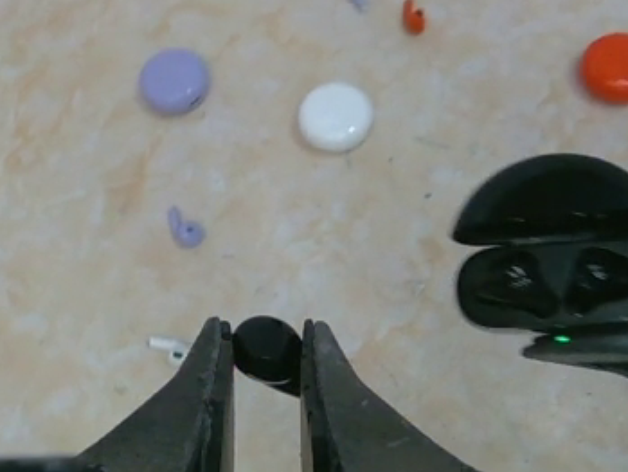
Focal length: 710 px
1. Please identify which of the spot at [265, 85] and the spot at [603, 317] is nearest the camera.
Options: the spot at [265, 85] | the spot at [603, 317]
the spot at [603, 317]
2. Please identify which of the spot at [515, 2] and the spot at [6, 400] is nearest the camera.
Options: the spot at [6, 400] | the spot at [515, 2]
the spot at [6, 400]
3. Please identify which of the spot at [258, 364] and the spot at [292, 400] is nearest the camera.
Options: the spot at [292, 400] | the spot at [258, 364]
the spot at [258, 364]
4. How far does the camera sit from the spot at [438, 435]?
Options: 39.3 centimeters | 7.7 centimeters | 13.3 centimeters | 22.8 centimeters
39.3 centimeters
